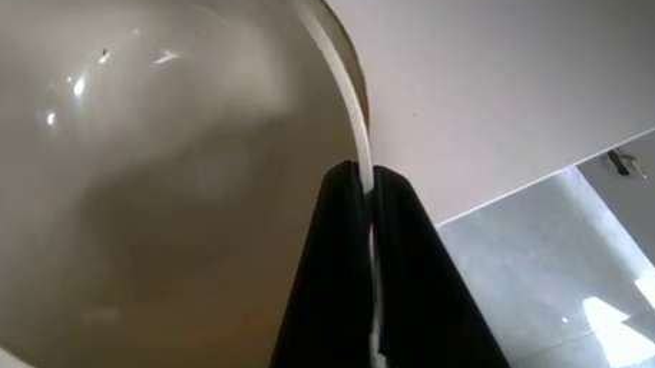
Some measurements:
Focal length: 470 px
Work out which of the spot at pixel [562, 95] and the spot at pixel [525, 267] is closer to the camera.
The spot at pixel [562, 95].

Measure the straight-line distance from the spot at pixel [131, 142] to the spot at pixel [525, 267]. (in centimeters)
Approximately 54.5 cm.

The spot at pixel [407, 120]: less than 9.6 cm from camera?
No.

